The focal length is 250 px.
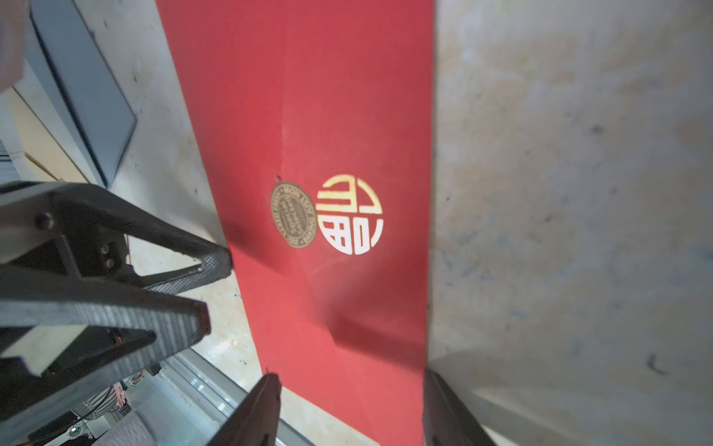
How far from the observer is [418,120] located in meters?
0.063

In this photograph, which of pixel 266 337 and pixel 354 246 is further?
pixel 266 337

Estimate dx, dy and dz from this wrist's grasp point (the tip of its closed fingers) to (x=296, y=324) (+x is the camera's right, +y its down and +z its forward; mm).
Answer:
(-28, -10, 29)

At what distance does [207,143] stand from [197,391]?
25.8cm

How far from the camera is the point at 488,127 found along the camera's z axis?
0.184 feet

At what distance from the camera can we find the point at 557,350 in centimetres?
6.5

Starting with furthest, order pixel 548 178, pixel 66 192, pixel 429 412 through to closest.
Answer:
pixel 66 192 > pixel 429 412 > pixel 548 178

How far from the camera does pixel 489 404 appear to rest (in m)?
0.083

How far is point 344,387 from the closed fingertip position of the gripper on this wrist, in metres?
0.033

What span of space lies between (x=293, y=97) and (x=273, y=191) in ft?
0.112

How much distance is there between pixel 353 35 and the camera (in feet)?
0.207

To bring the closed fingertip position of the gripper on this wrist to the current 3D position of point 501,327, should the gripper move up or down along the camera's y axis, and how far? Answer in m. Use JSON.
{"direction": "up", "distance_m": 0.026}

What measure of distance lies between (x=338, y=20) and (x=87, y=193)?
5.07 inches

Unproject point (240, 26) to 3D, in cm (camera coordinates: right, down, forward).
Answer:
(-3.5, -6.2, 8.0)

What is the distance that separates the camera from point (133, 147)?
0.150 metres

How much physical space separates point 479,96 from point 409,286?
0.052 m

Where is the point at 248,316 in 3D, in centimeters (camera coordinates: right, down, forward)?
(-6.1, 4.4, 14.8)

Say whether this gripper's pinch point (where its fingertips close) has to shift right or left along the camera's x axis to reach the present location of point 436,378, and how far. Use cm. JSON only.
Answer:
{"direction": "right", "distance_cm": 2.9}

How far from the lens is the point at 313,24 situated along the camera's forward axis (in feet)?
0.221

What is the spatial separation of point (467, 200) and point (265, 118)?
0.071m

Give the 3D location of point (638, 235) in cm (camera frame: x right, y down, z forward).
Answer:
(5.7, 0.0, 5.0)

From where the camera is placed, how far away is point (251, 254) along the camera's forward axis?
0.404 ft

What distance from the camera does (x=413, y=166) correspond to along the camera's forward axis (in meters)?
0.067

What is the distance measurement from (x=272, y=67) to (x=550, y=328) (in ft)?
0.348

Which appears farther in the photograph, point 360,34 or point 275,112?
point 275,112

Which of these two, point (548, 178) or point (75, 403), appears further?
point (75, 403)

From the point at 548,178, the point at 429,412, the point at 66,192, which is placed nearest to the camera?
the point at 548,178
